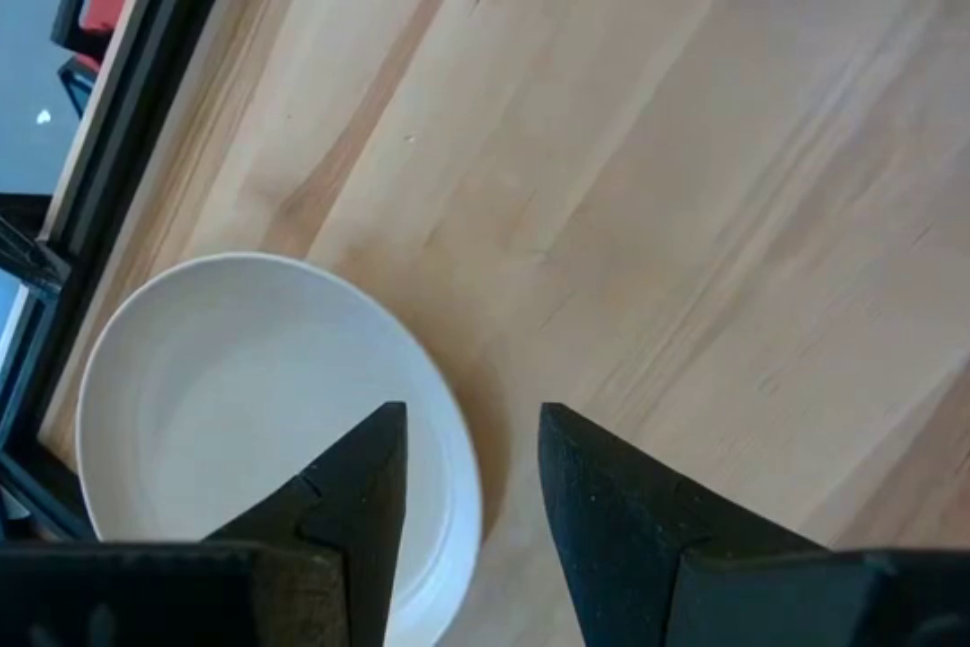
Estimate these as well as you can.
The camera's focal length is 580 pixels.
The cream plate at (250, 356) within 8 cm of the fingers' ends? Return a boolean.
False
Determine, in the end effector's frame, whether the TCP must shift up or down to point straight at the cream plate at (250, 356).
Down
